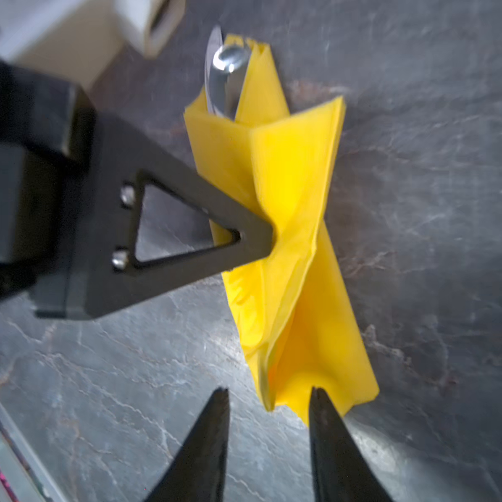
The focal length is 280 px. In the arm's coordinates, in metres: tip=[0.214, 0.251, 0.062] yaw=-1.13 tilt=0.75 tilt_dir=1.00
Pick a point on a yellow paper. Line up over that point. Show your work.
Yellow paper: at (265, 156)
Going straight down, the gripper lands at: (296, 377)
Error right in the picture ≈ -0.011 m
Error up in the picture ≈ 0.094 m
Picture right, in the arm's axes = (cos(yaw), sin(yaw)) = (cos(-1.13), sin(-1.13)) = (0.427, -0.904)
Picture up, in the arm's axes = (-sin(yaw), cos(yaw)) = (0.904, 0.427)
Move = error right × picture right + error up × picture up = -0.011 × (0.427, -0.904) + 0.094 × (0.904, 0.427) = (0.080, 0.050) m
Goal = tip + move = (0.214, 0.251) + (0.080, 0.050) = (0.294, 0.301) m
Length of the move = √(0.080² + 0.050²) = 0.094 m
Lined up before the move (within 0.02 m)? 0.094 ≥ 0.02, so no
